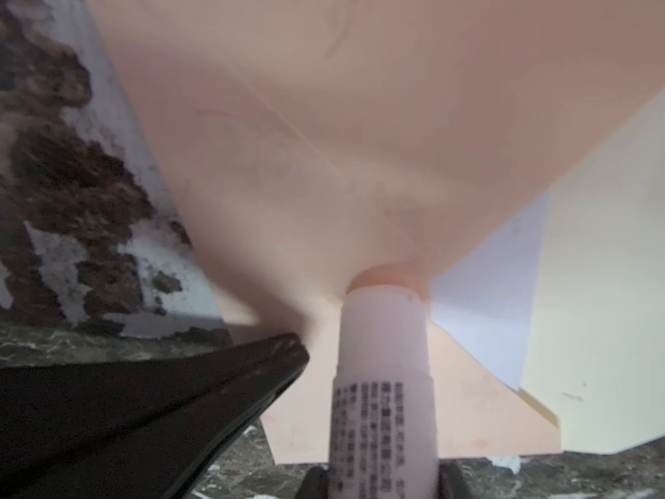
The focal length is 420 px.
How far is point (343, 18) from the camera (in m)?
0.077
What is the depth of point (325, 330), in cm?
12.3
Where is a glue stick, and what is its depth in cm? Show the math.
Location: (383, 368)
Edge pixels: (330, 427), (436, 427)
Size in the image = 436 − 330 = 106 px
True size ≈ 2.3 cm
Depth = focal length × true size / size in the image = 420 × 2.3 / 106 = 9.1 cm
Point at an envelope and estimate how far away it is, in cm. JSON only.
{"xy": [368, 100], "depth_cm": 8.5}
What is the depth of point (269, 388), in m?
0.105
